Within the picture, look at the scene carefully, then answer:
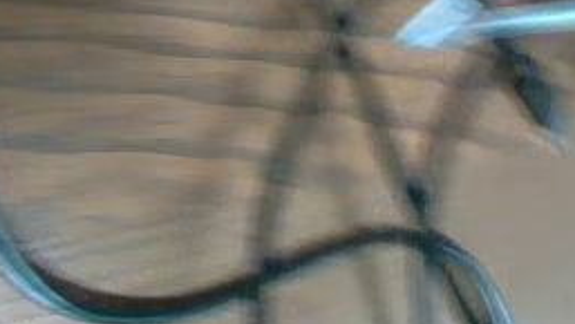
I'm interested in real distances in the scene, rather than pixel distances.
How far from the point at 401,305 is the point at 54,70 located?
0.136m

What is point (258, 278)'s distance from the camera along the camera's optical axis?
0.207 metres

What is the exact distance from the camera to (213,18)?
201 millimetres

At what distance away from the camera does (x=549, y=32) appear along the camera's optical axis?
0.304m

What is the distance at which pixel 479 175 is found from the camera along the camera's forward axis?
0.892 feet

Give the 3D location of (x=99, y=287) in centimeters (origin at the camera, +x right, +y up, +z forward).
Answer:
(-4.7, -3.1, 17.7)

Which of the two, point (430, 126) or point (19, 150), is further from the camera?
point (430, 126)

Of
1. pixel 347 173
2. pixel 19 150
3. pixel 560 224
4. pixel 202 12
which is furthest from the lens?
pixel 560 224

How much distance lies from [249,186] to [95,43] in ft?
0.194

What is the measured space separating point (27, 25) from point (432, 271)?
0.512ft

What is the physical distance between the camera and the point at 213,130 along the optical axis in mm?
200

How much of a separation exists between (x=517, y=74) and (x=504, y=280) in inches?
3.12

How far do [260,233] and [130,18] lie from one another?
0.229 ft

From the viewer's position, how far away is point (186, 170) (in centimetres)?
19.4

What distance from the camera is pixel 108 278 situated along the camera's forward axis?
178mm

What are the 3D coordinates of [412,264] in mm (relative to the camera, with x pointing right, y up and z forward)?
(41, -35, 247)

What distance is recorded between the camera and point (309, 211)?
220mm

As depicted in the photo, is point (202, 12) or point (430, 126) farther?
point (430, 126)

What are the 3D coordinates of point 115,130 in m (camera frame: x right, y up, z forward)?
(-0.044, 0.008, 0.181)

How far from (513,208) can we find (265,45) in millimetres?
128

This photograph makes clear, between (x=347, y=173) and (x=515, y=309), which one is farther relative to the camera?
(x=515, y=309)

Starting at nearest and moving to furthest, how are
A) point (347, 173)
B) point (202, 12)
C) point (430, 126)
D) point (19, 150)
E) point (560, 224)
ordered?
point (19, 150), point (202, 12), point (347, 173), point (430, 126), point (560, 224)

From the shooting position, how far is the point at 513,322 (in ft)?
0.920
